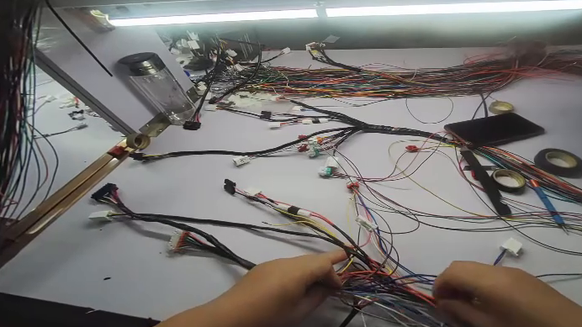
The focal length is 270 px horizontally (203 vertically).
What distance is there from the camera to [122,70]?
0.53 m

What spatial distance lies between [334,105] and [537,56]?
57.7 cm

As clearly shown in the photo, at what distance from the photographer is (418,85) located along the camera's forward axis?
0.58 meters

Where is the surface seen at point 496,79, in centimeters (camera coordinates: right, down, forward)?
(49.6, -26.7, 53.2)

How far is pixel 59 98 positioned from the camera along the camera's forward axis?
879 millimetres

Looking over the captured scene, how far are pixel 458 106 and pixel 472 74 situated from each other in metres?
0.16

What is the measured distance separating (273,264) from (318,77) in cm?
57.2

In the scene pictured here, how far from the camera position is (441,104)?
0.52 metres

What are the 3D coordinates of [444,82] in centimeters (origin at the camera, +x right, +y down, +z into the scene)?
(37.6, -26.2, 56.3)

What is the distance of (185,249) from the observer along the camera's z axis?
1.408 ft

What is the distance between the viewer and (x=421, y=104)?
53.4cm

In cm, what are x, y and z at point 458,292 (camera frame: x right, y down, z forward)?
(15.7, 15.5, 25.9)

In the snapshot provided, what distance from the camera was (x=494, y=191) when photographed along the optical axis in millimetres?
373

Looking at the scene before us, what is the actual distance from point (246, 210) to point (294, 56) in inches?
28.21

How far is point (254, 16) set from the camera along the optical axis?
0.898ft

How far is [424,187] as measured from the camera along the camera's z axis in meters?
0.40
